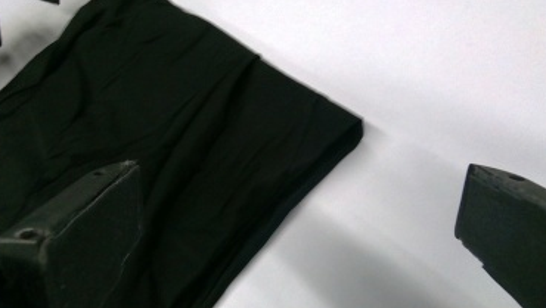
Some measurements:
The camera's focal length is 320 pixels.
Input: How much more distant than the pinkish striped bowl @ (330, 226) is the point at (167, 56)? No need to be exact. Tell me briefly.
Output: There isn't a pinkish striped bowl in this view.
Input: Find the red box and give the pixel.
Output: I don't see any red box in this image.
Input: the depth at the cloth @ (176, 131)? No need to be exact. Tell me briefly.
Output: Maybe 18 cm.
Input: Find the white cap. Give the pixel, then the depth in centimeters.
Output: There isn't a white cap in this view.
